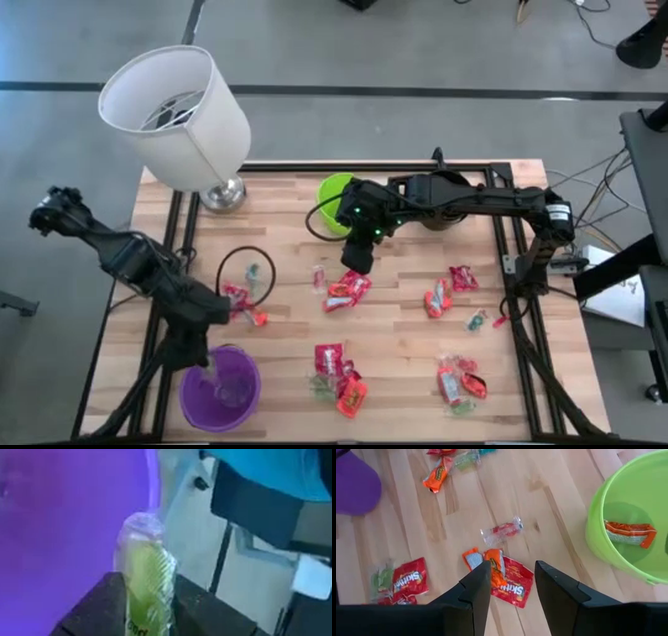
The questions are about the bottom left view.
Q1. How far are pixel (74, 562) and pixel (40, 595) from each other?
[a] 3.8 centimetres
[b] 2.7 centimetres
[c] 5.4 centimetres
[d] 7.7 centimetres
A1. b

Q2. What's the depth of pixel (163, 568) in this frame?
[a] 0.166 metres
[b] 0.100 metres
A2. b

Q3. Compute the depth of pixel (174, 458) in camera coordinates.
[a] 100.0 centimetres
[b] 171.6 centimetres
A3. b

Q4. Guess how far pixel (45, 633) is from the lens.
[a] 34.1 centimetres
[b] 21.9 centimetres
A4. b

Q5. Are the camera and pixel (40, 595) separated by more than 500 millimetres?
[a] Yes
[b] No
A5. b

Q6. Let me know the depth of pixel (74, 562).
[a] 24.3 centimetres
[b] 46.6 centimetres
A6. a

